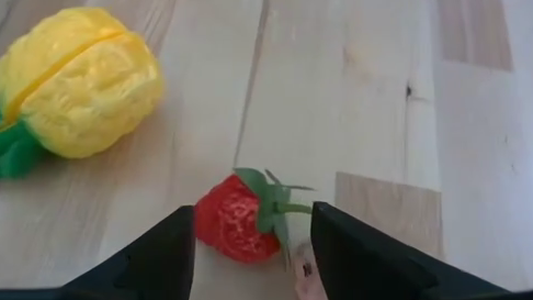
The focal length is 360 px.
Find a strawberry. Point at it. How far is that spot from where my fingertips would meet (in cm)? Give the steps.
Where the fingertips would meet: pixel (251, 219), depth: about 11.0 cm
Strawberry: pixel (242, 209), depth: about 11.2 cm
Ahead = object depth - fingertip depth = 11.2 - 11.0 = 0.2 cm
Right of the fingertips: about -0.2 cm
Down from the fingertips: about -0.3 cm
Distance = sqrt(ahead^2 + right^2 + down^2) = sqrt(0.2^2 + (-0.2)^2 + (-0.3)^2) = 0.4 cm
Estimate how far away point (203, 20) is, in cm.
17.7
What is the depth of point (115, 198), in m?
0.138
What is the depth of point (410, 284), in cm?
6.0
